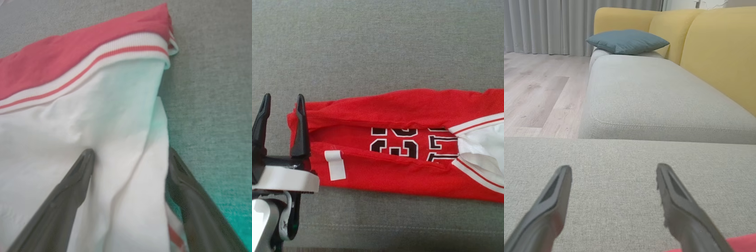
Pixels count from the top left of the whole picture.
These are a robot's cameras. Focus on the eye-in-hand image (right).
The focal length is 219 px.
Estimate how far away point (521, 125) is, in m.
1.288
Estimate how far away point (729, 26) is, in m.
0.965
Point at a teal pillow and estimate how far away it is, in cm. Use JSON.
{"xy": [626, 42], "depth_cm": 154.0}
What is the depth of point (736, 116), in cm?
66.4
